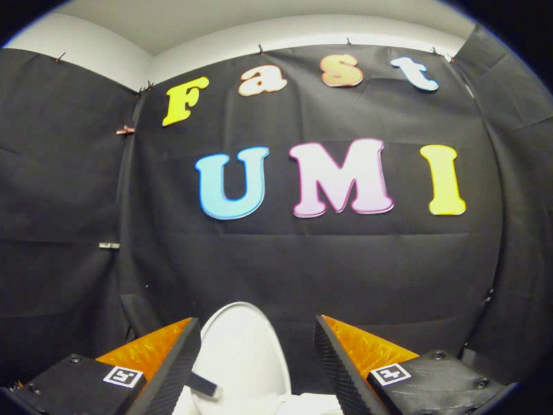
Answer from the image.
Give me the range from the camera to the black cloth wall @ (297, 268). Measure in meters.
0.779 m

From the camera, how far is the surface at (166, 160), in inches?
40.3 in

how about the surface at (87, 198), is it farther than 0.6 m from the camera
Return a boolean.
true

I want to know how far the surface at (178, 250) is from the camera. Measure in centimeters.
91.5 cm

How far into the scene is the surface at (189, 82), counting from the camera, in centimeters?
111.2 cm

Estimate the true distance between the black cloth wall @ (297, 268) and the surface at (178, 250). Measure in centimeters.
51.4 cm

